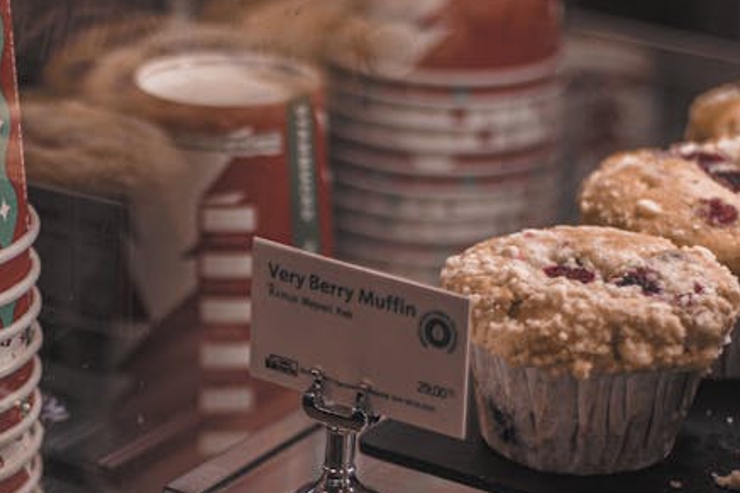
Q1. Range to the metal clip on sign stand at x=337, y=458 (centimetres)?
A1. ~96.8 centimetres.

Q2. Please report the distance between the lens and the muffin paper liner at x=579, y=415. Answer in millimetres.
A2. ~953 millimetres.

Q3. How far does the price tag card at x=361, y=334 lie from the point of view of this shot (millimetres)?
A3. ~922 millimetres.

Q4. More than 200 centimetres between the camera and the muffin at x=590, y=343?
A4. Nope.

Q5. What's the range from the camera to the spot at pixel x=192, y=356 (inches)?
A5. ~40.8 inches.

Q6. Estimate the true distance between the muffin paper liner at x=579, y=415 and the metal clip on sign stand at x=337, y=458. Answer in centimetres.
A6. ~7.0 centimetres.

